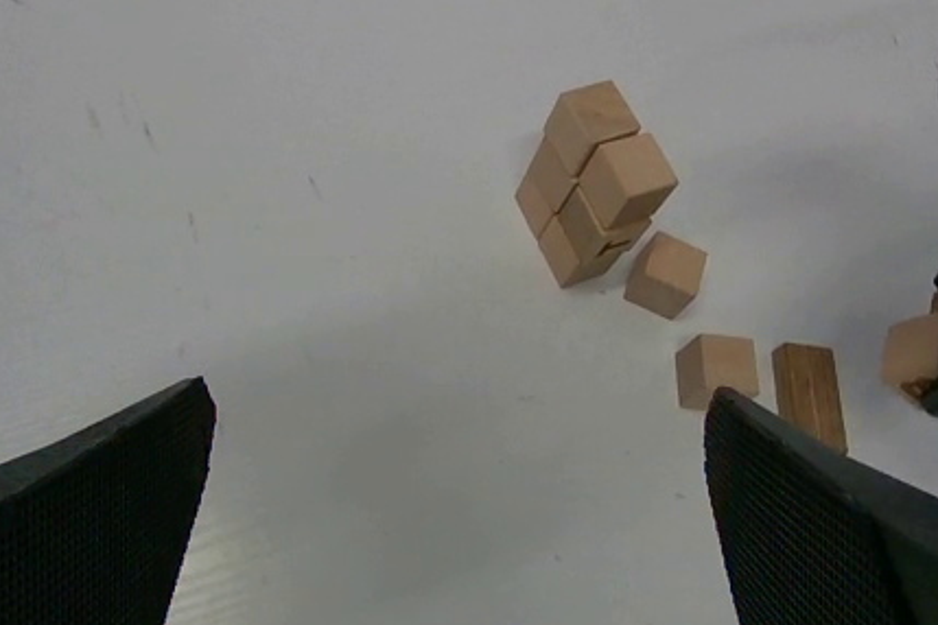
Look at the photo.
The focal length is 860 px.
**Of the two upright gridlines in a rule-of-thirds overlay, which one, left or right, is more distant from the wood block at x=667, y=274?**
left

**After turning this image 90 degrees to the right, is the cube at x=716, y=361 in the top or bottom half?**
bottom

